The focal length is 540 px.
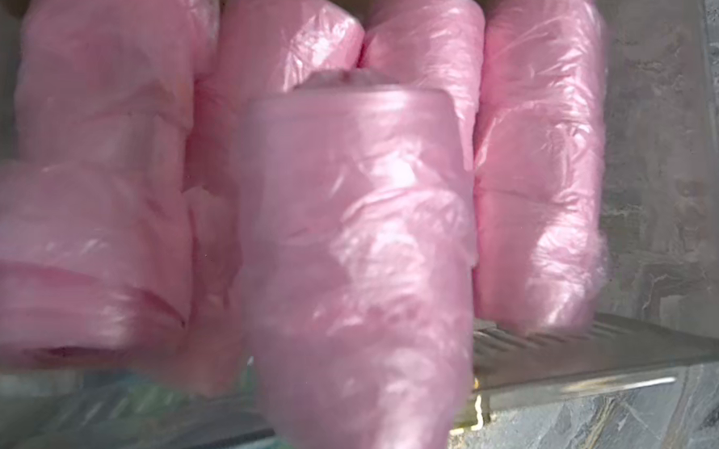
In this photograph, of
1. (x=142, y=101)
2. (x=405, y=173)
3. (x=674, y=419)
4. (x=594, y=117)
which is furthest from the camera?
(x=674, y=419)

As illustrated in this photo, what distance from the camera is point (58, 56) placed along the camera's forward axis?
0.475ft

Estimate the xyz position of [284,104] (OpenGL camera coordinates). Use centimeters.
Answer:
(-1.1, 1.6, -7.8)

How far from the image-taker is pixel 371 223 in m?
0.08

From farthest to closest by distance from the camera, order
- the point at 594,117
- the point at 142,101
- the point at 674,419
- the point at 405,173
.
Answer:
the point at 674,419, the point at 594,117, the point at 142,101, the point at 405,173

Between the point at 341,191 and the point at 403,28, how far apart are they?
0.373 feet

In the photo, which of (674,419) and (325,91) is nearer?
(325,91)

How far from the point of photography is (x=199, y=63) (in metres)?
0.16

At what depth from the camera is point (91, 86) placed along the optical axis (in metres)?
0.14

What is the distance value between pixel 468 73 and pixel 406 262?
0.11 metres

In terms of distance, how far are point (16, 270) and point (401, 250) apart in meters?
0.10

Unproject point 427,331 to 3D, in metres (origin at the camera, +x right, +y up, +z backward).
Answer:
(0.010, -0.014, -0.077)

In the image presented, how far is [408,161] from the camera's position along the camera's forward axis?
7.7 cm

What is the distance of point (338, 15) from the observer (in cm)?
16.6

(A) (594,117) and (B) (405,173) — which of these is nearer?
(B) (405,173)

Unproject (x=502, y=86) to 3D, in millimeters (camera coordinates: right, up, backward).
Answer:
(47, 43, -174)

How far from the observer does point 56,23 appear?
0.14 meters

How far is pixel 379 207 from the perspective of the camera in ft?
0.25

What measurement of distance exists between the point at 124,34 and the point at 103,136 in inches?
1.09

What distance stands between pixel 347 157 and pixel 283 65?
9.3cm

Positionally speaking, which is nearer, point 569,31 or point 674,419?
point 569,31

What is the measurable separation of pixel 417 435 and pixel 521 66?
0.427 ft

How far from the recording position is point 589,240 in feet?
0.53
